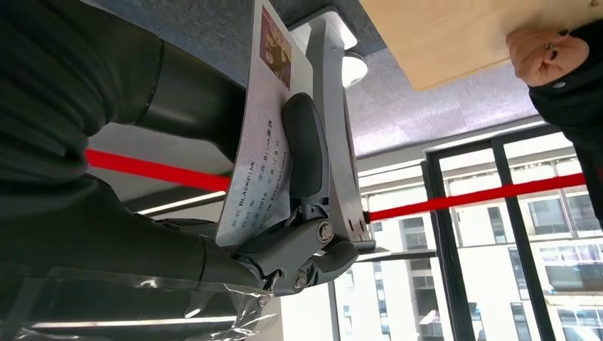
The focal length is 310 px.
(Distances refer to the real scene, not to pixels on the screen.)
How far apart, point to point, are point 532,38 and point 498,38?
1.5 inches
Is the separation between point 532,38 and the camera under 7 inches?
No
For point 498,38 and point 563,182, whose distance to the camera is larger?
Point 563,182
